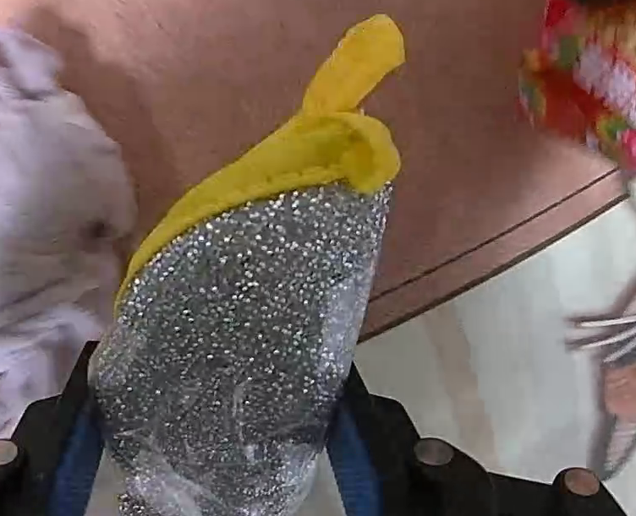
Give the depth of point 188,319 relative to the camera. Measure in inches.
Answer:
It's about 3.5 in away.
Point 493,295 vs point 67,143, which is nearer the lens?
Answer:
Point 67,143, by the look of it.
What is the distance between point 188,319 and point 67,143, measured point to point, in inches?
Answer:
Roughly 2.3 in.
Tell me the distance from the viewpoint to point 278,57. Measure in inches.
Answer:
5.2 in.
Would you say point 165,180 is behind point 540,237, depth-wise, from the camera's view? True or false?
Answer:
false
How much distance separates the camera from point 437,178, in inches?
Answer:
Looks like 5.8 in.
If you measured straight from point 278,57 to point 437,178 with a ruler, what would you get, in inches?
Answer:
About 2.2 in apart.
